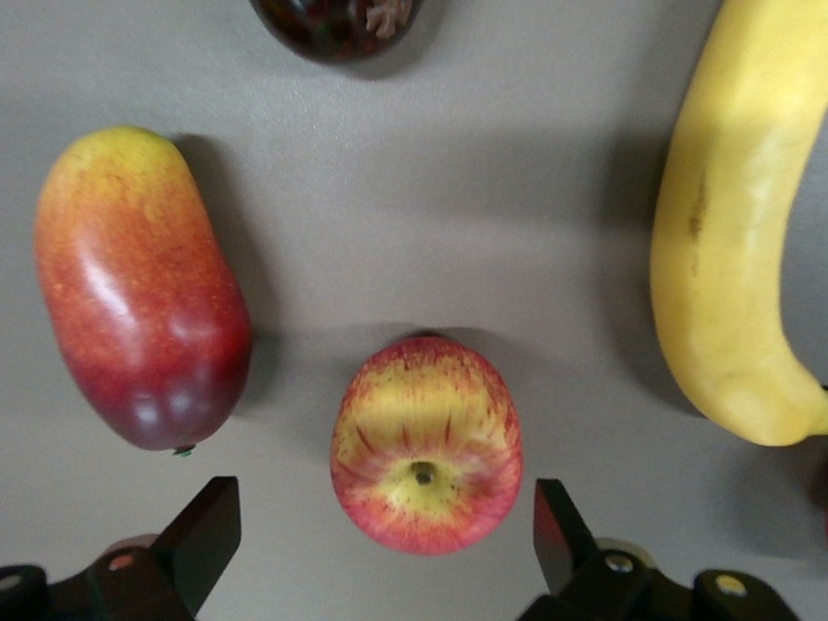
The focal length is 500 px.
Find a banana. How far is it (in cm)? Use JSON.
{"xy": [748, 123], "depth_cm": 15.0}
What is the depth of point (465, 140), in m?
0.191
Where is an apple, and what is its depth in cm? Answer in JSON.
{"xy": [427, 452], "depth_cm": 16.0}
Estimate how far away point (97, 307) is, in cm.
16.3
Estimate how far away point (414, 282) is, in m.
0.210
